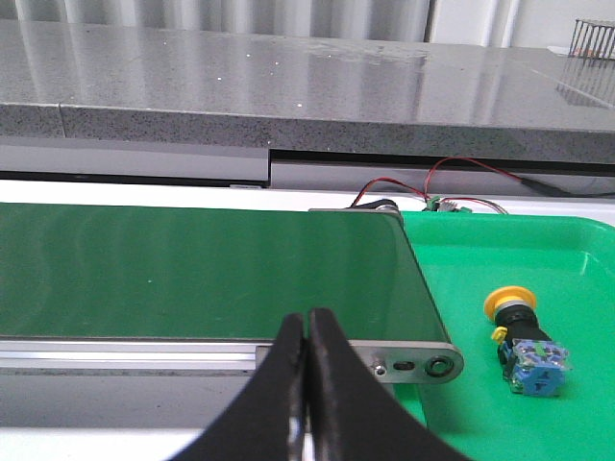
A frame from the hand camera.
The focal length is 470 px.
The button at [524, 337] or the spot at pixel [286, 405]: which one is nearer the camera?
spot at pixel [286, 405]
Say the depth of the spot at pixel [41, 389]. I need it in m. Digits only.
0.266
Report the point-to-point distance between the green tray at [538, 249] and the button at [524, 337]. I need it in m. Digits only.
0.178
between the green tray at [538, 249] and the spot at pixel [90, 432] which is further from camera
green tray at [538, 249]
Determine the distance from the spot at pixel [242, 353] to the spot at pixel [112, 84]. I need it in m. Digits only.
0.472
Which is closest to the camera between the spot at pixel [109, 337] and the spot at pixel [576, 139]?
spot at pixel [109, 337]
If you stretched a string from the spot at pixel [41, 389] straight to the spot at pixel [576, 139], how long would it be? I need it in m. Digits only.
0.555
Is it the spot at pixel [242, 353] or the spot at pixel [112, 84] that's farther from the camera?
spot at pixel [112, 84]
